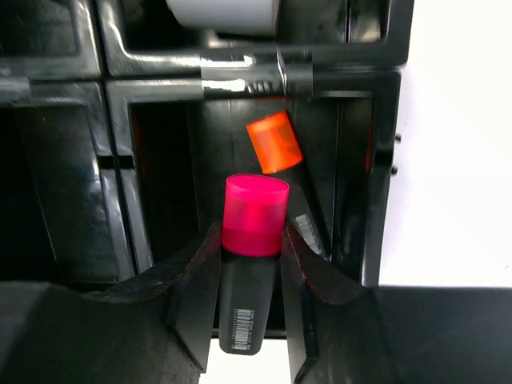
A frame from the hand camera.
[request] From the camera's point of view, is the tray or the orange-capped marker seen at (x=276, y=142) farther away?
Options: the tray | the orange-capped marker
[reply] the orange-capped marker
[request] What's the grasp width for the orange-capped marker seen at (x=276, y=142)?
Options: 51 mm | 186 mm | 27 mm | 97 mm
[reply] 27 mm
[request] How far is the pink-capped black marker seen at (x=254, y=216) from me, looking through this camera?
Options: 809 mm | 134 mm | 444 mm | 244 mm
[reply] 134 mm
